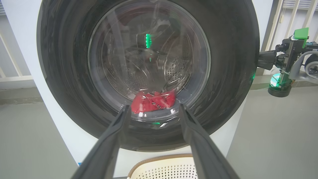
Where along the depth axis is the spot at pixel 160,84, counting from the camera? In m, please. 0.402 m
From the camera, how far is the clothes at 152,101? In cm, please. 41.7 cm
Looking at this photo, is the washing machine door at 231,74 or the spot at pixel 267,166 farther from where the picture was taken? the spot at pixel 267,166
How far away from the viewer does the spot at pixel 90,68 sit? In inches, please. 12.3 in
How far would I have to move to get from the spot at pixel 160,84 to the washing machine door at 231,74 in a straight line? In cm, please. 20.4 cm
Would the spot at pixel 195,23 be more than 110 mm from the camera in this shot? yes
